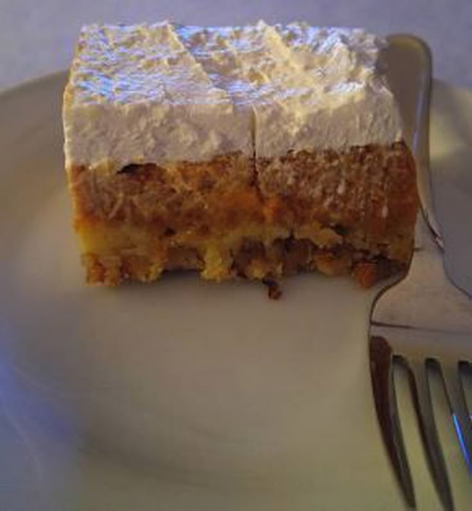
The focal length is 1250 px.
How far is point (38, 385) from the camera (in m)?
0.242
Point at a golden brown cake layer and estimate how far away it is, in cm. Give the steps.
Position in the image: (251, 217)
Opposite edges: (76, 225), (417, 204)
Size in pixels = √((417 − 76)² + (225 − 204)²) = 342 px
Real size ≈ 7.2 cm
Distance from the camera = focal length × real size / size in pixels = 1250 × 7.2 / 342 = 26.3 cm
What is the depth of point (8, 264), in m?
0.269
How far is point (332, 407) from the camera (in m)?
0.237
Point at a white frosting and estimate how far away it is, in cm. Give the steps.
Position in the image: (222, 94)
Opposite edges: (66, 99), (387, 86)
Size in pixels = √((387 − 66)² + (99 − 86)²) = 321 px
Real size ≈ 6.5 cm
Distance from the camera = focal length × real size / size in pixels = 1250 × 6.5 / 321 = 25.3 cm
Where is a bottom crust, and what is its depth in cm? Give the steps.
Position in the image: (231, 259)
Opposite edges: (82, 257), (405, 264)
Size in pixels = √((405 − 82)² + (264 − 257)²) = 323 px
Real size ≈ 6.9 cm
Distance from the camera = focal length × real size / size in pixels = 1250 × 6.9 / 323 = 26.7 cm
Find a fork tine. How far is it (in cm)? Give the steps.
Position in the image: (390, 413)
Opposite edges: (374, 336), (410, 506)
Size in pixels = √((410 − 374)² + (506 − 336)²) = 174 px
Real size ≈ 3.2 cm
Distance from the camera = focal length × real size / size in pixels = 1250 × 3.2 / 174 = 23.0 cm
